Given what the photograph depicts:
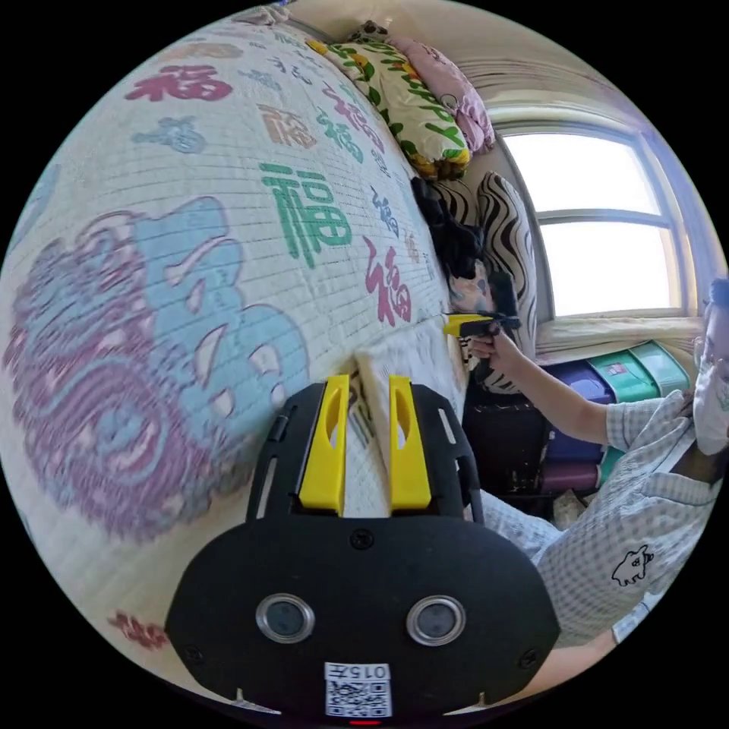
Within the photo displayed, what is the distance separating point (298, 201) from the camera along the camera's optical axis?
12.9cm

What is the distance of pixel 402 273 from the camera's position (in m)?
0.274

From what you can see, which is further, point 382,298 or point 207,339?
point 382,298

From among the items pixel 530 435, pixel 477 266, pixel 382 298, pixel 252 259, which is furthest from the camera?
pixel 530 435

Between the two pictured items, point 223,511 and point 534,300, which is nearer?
point 223,511

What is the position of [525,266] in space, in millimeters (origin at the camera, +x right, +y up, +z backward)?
(608, 405, -623)

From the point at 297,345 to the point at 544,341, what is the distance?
127.9 cm

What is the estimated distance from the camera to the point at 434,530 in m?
0.046

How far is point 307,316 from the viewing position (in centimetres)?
13.6

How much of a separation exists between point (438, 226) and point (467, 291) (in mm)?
220

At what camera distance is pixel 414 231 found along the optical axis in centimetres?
36.9

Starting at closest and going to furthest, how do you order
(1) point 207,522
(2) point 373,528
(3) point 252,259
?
(2) point 373,528
(1) point 207,522
(3) point 252,259

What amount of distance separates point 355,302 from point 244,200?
4.68 inches

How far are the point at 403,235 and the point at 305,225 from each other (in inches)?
9.27

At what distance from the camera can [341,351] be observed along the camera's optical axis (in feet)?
0.527

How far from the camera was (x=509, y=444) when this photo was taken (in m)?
0.796

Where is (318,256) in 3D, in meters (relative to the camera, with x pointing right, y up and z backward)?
(-0.037, 0.088, -0.146)

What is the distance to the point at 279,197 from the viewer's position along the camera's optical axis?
0.377ft

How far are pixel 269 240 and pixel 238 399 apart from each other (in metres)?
0.098

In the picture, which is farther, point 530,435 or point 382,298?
point 530,435

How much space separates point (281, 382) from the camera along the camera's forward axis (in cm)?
11.6

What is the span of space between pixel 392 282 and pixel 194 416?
238mm

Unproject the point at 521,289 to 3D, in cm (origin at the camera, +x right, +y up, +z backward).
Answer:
(56.1, 30.2, -62.3)
